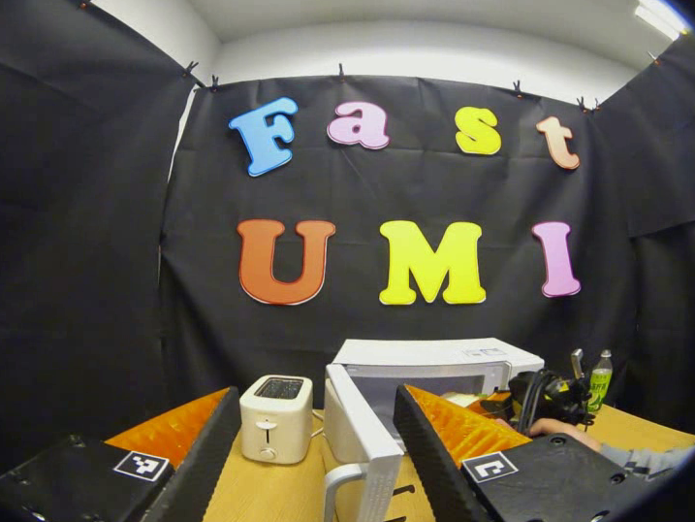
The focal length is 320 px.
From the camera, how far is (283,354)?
2.780 ft

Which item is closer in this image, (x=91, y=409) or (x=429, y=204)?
(x=91, y=409)

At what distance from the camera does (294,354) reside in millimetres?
849

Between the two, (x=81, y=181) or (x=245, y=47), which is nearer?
(x=81, y=181)

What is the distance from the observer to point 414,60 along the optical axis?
4.854ft

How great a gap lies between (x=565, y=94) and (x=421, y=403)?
2.20 metres

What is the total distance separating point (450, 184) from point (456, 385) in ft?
2.39

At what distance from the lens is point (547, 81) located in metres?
1.36

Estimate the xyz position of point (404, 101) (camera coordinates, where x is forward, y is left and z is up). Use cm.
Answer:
(102.0, -22.6, 68.3)

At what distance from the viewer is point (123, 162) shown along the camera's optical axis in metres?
0.69

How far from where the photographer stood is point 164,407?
74.9cm

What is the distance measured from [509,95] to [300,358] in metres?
1.44

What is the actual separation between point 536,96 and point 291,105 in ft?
3.64

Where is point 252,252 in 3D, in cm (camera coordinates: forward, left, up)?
(89.4, 28.3, 2.8)

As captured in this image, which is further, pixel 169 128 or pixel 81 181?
pixel 169 128

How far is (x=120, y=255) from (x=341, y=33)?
6.762 ft

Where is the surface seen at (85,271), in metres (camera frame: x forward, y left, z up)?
(0.581, 0.663, -0.032)

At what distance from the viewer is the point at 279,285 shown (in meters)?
0.88

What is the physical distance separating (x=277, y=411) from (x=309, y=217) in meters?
0.66

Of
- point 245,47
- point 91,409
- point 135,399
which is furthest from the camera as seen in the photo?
point 245,47

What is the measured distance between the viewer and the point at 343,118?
993 millimetres

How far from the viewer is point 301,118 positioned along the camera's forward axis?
0.99 m

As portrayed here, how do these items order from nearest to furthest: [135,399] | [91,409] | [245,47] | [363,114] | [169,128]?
[91,409] < [135,399] < [169,128] < [363,114] < [245,47]
